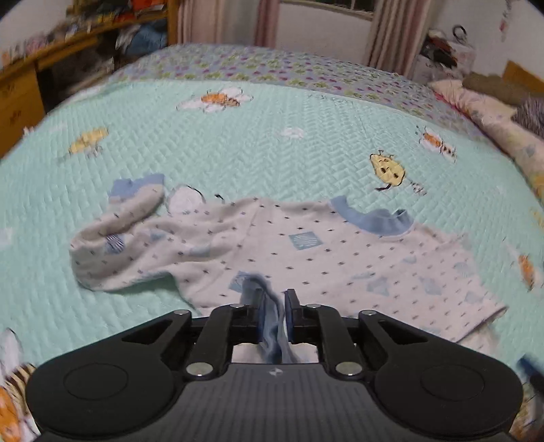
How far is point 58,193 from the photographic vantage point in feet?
0.966

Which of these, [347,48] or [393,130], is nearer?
[393,130]

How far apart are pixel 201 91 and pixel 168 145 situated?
28.4 centimetres

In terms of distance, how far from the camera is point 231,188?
1.099ft

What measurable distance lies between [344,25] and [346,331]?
2.415m

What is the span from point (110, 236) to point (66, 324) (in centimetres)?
10.7

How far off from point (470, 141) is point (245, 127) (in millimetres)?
796

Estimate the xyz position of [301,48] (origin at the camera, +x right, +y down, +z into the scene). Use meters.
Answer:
(0.245, -1.511, 1.833)

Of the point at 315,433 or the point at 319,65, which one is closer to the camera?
the point at 315,433

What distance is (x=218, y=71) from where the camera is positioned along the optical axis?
2.491ft

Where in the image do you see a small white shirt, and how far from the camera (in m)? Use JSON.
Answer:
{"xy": [272, 251], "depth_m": 0.266}

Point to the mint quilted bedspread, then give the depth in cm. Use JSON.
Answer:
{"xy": [272, 142], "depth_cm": 42.7}

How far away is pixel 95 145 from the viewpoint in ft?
1.257

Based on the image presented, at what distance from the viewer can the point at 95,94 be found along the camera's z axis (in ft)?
1.876

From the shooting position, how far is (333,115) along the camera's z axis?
552mm

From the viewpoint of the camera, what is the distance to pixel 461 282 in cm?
26.0

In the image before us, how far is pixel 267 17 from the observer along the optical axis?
1.594 metres

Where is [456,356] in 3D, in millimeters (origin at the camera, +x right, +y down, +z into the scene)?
(55, 39, 52)

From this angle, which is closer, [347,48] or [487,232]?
[487,232]
